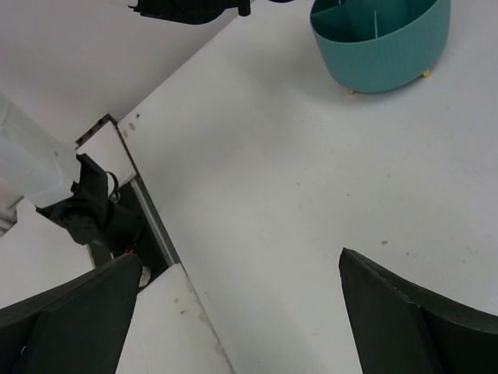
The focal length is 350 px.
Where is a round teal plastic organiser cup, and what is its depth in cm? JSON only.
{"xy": [378, 44], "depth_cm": 37.9}
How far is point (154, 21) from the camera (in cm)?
63.9
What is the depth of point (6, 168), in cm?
34.6
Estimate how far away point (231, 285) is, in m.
0.413
